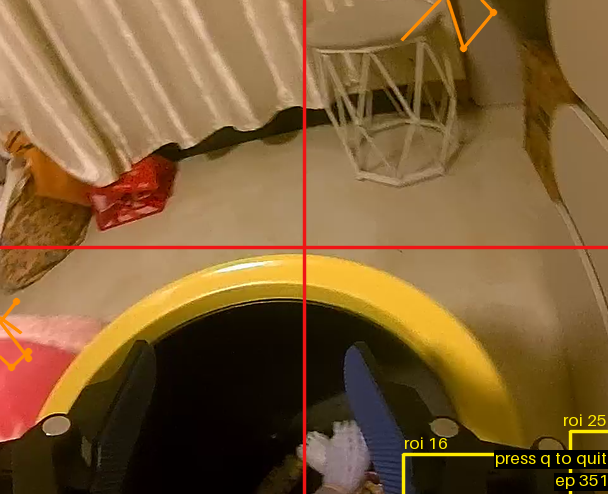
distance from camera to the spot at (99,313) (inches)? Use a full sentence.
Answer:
The picture puts the spot at (99,313) at a depth of 42.3 in.
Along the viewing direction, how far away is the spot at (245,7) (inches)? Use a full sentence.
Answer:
The spot at (245,7) appears at a camera distance of 39.3 in.
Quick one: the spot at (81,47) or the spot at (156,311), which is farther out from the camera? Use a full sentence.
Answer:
Of the spot at (156,311) and the spot at (81,47), the one sitting further away is the spot at (81,47).
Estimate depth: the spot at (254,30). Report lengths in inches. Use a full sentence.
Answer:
The depth of the spot at (254,30) is 41.3 in.
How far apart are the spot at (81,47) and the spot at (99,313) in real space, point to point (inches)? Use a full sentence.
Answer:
The distance from the spot at (81,47) to the spot at (99,313) is 36.1 in.
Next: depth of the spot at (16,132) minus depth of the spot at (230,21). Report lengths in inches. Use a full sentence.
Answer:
Behind the spot at (230,21), at a greater camera distance, sits the spot at (16,132), by 9.5 in.
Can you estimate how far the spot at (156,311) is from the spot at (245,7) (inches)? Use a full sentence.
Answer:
Between the spot at (245,7) and the spot at (156,311), the distance is 42.4 in.
